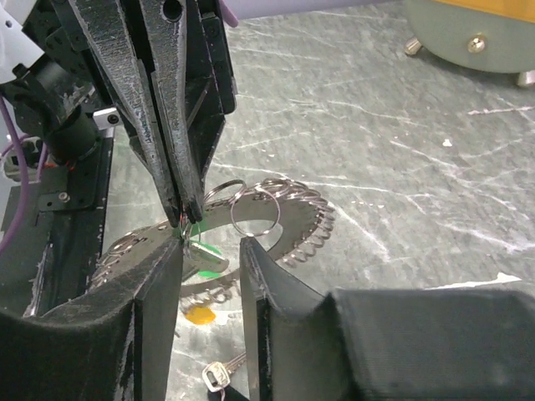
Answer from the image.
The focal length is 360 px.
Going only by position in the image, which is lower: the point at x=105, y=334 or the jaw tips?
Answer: the point at x=105, y=334
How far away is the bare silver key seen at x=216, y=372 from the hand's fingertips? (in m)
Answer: 0.233 m
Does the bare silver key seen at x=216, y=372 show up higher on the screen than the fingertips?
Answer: no
